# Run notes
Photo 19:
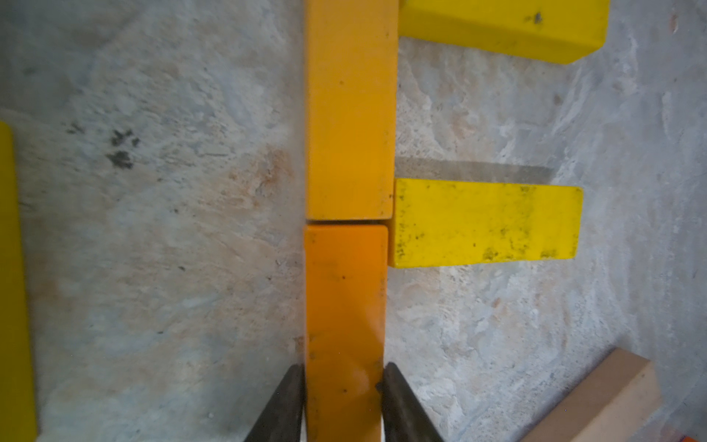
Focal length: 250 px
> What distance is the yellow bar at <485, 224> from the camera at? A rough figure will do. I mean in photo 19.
~4 inches
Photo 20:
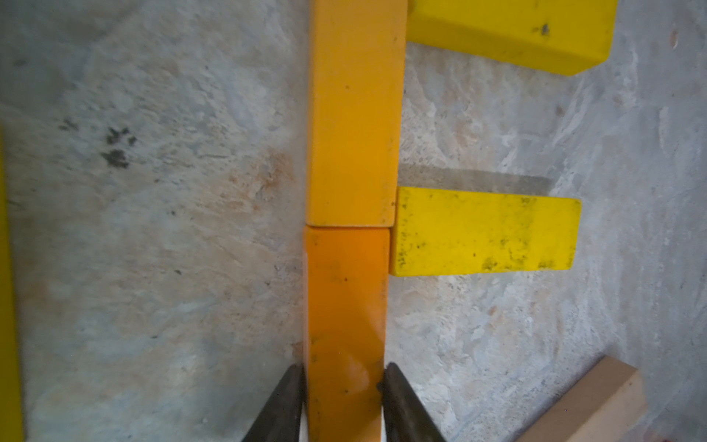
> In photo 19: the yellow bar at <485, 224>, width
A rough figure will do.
~1 inch
